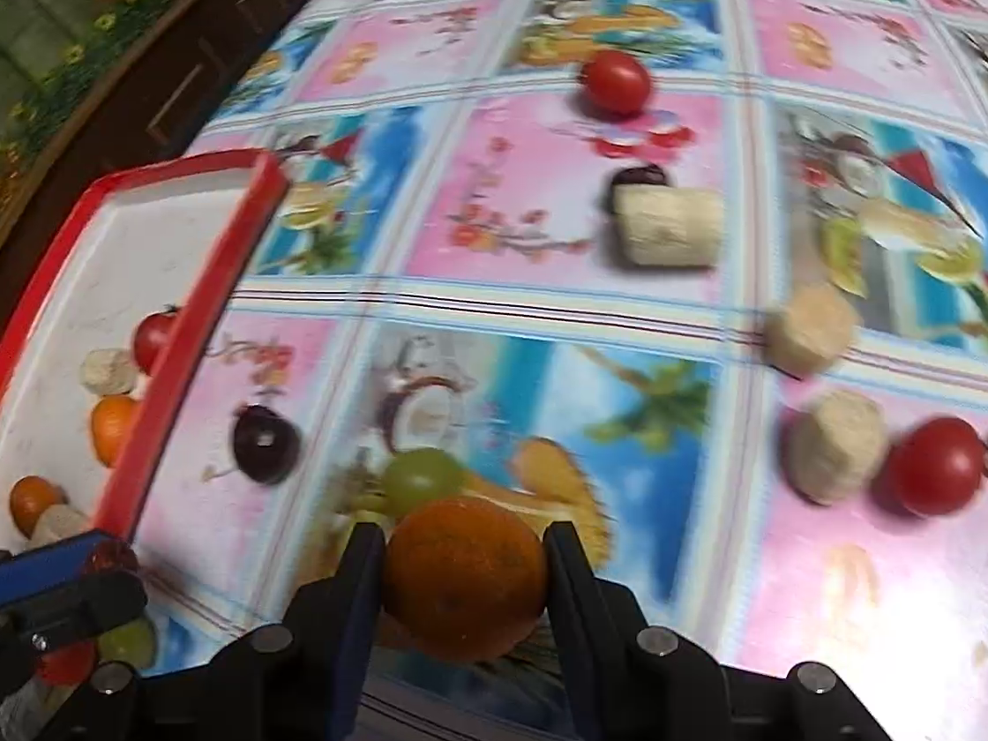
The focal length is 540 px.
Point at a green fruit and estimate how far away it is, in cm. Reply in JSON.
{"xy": [419, 476], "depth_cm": 16.2}
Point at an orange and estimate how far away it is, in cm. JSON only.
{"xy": [463, 572], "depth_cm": 10.3}
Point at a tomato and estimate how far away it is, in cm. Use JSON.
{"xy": [615, 78], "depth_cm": 19.9}
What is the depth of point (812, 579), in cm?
12.5
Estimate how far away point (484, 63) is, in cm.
27.5
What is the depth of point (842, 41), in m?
0.20
